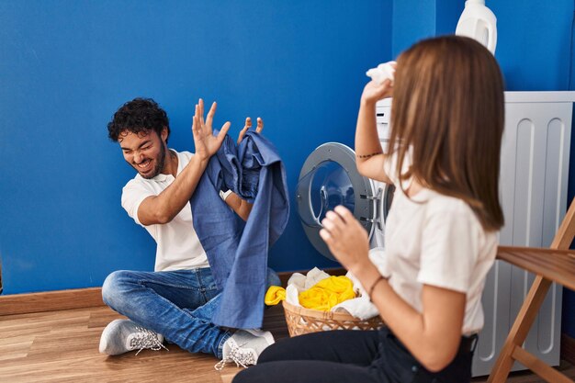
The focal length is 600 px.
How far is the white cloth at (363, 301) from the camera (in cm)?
180.0
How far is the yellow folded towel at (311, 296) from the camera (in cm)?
206.2
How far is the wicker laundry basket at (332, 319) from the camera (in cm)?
185.3
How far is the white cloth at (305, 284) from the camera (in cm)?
231.1
